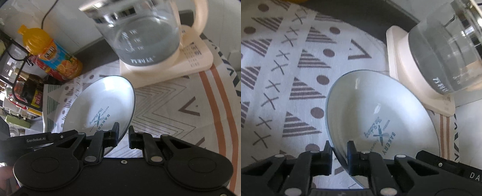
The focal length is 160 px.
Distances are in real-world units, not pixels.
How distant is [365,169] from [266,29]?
0.218 m

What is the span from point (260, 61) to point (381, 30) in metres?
0.241

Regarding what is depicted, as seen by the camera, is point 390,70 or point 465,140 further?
point 465,140

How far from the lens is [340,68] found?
237mm

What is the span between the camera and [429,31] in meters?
0.234

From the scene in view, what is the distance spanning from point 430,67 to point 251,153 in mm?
276

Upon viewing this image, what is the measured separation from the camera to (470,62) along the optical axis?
0.662ft

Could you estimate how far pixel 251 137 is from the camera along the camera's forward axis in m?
0.145

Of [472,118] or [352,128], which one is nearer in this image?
[352,128]

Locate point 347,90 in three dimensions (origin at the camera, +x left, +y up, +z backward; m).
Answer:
(0.018, 0.010, -0.201)

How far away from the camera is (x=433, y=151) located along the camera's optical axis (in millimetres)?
212

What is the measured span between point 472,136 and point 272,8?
1.070 meters

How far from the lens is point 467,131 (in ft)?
2.742

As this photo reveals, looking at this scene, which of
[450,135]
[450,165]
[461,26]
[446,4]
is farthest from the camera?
[450,135]

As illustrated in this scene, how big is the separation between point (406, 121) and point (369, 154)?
0.466 feet

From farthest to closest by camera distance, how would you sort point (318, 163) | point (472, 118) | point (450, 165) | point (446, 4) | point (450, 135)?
point (472, 118)
point (450, 135)
point (446, 4)
point (450, 165)
point (318, 163)

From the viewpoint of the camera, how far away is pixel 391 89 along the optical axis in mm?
239

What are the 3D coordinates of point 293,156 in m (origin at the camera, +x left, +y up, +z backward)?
(0.076, -0.067, -0.166)

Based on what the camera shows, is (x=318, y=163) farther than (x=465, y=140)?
No

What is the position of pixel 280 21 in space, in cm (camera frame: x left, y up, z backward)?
(11.7, 11.8, -20.4)

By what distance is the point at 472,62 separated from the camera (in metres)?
0.201

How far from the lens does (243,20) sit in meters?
0.171

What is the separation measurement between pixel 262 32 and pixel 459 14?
11.28 inches
